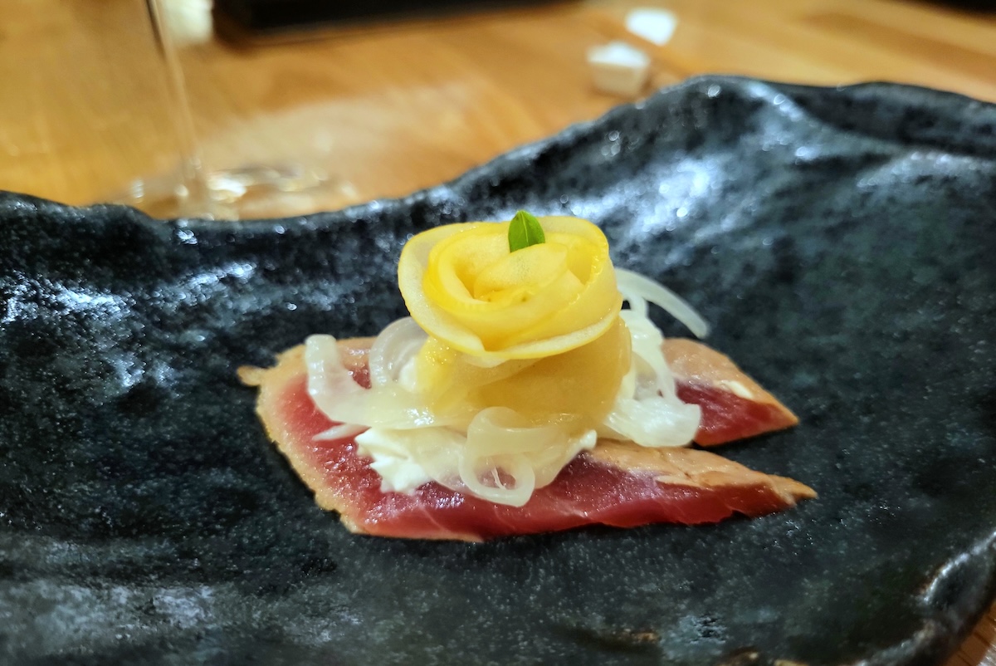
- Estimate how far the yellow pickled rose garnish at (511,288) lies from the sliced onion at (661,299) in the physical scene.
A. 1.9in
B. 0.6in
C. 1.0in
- A. 1.9in
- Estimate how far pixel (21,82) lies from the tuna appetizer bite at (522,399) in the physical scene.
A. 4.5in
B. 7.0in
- B. 7.0in
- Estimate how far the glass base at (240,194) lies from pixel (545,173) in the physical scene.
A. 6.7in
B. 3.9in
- B. 3.9in
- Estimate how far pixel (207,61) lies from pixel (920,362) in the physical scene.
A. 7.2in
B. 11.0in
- B. 11.0in
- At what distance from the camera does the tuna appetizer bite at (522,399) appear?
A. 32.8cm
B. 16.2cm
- B. 16.2cm
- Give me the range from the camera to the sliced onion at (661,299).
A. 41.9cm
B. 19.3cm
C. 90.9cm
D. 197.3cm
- B. 19.3cm
